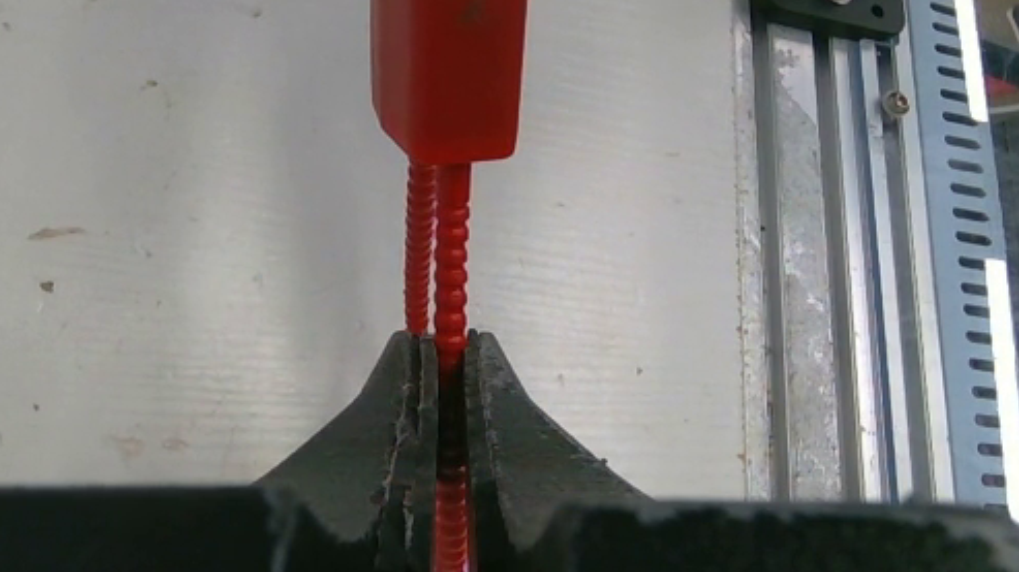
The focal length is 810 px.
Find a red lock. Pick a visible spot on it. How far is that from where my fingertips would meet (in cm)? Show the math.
Where the fingertips would meet: at (454, 352), depth ≈ 14.9 cm
Red lock: at (445, 3), depth ≈ 10.9 cm
Ahead = object depth − fingertip depth = 10.9 − 14.9 = -4.0 cm
Right of the fingertips ≈ -0.1 cm
Down from the fingertips ≈ -5.2 cm
Total distance = √(ahead² + right² + down²) = √((-4.0)² + (-0.1)² + (-5.2)²) = 6.6 cm
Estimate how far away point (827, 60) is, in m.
0.34
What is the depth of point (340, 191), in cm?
26.9
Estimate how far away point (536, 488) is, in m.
0.08
